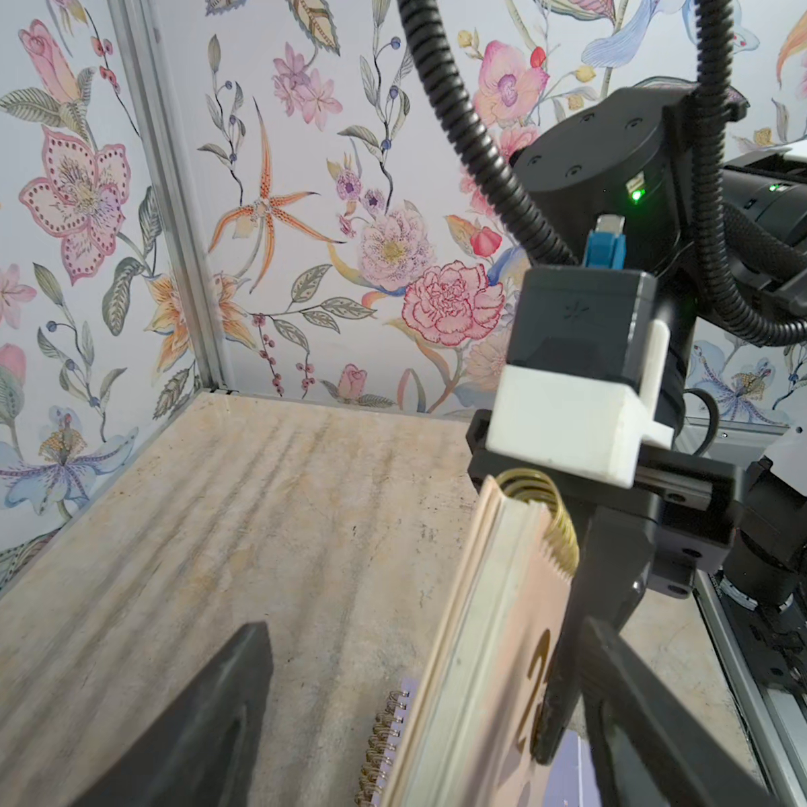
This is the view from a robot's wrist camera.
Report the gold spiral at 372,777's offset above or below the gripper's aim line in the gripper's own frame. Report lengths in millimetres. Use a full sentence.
Viewed through the wrist-mounted camera, the gold spiral at 372,777 is displaced vertically from the gripper's boresight by 311 millimetres down.
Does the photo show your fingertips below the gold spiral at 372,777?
No.
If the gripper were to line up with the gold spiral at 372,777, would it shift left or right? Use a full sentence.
To grasp the gold spiral at 372,777, the jaws have to slide left.
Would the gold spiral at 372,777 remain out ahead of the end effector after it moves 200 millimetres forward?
No
